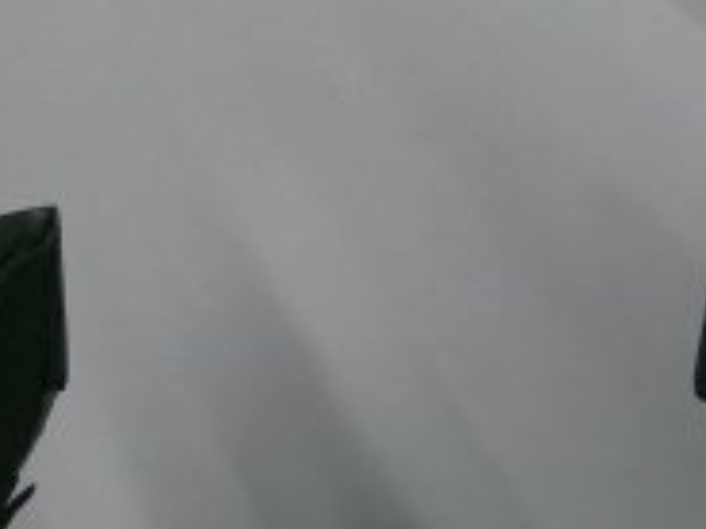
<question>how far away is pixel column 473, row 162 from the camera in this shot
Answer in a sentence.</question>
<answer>Pixel column 473, row 162 sits about 17.1 centimeters away.</answer>
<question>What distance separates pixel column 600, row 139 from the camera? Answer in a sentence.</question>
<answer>It's about 17.3 centimeters away.</answer>
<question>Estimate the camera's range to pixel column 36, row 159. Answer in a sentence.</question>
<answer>It's 17.5 centimeters away.</answer>
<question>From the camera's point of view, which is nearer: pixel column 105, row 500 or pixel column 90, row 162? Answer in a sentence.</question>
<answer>It looks like pixel column 105, row 500 is nearer.</answer>
